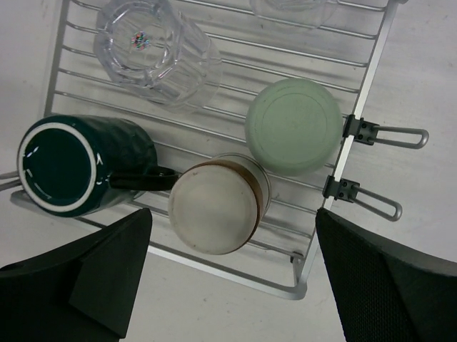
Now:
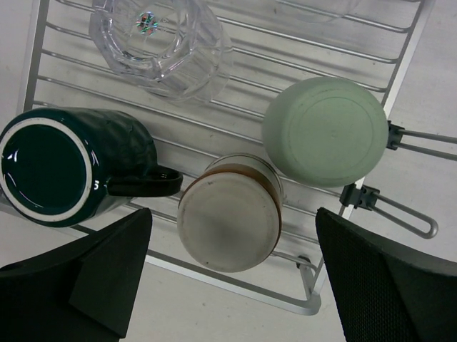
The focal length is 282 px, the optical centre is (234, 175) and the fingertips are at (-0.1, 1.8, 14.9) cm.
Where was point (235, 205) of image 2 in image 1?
[217, 193]
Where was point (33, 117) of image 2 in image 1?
[49, 122]
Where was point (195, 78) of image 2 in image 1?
[184, 86]
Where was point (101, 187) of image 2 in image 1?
[103, 182]
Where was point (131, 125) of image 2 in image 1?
[134, 130]
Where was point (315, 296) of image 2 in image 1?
[302, 284]
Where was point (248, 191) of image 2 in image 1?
[228, 180]
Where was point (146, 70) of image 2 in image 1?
[140, 80]
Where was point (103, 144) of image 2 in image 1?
[108, 146]
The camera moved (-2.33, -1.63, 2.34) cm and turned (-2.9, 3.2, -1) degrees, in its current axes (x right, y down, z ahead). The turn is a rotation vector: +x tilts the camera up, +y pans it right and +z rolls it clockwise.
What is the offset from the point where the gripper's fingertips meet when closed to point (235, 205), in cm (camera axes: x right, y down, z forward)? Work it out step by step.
In image 1: (217, 193)
Lens distortion: small
Corrected for the turn = (217, 193) rotated by (2.9, -3.2, 1) degrees = (201, 178)
Parallax in x = 201 - 235 = -34 px
Pixels from centre = 201 - 234 = -33 px
Depth = (focal length * move right - pixels from centre * move ahead) / parallax = (282 * (-2.33) - (-33) * 2.34) / (-34) = (-657.06 - (-77.22)) / (-34) = -579.84 / (-34) = 17.1 cm
Right of the camera = (x - centre x) * depth / focal length = (235 - 234) * 17.1 / 282 = 0.1 cm
Down from the camera = (y - centre y) * depth / focal length = (205 - 175) * 17.1 / 282 = 1.8 cm
From the fingertips = (right, down, depth) - fingertips = (0.1, 1.8, 17.1) - (-0.1, 1.8, 14.9) = (0.2, 0.0, 2.2) cm
Between the fingers? maybe
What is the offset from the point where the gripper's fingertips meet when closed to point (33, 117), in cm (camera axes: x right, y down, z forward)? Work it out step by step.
In image 1: (49, 122)
Lens distortion: small, but the point shifts too little to triangulate reliably
Depth: about 17.8 cm
Right of the camera: about -12.9 cm
Down from the camera: about -3.7 cm
From the fingertips = (right, down, depth) - fingertips = (-12.9, -3.7, 17.8) - (-0.1, 1.8, 14.9) = (-12.8, -5.5, 2.9) cm
Between the fingers? no
